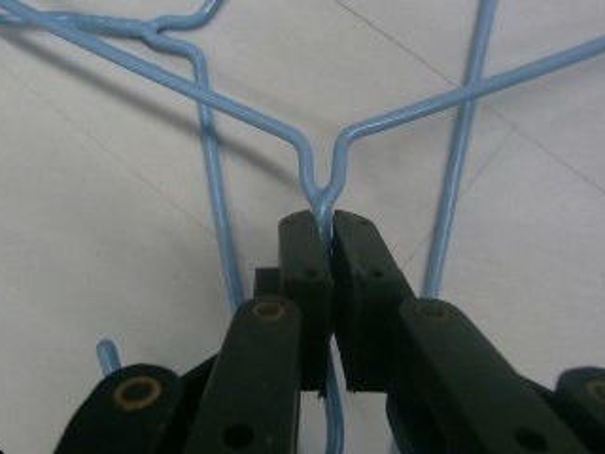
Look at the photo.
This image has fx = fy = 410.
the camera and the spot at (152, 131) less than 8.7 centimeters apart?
no
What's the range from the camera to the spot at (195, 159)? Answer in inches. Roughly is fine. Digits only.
6
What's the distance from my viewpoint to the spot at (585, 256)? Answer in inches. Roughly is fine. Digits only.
6
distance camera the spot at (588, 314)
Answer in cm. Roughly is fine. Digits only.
14
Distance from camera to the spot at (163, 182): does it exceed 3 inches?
yes
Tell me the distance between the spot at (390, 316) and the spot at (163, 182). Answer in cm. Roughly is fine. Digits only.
10
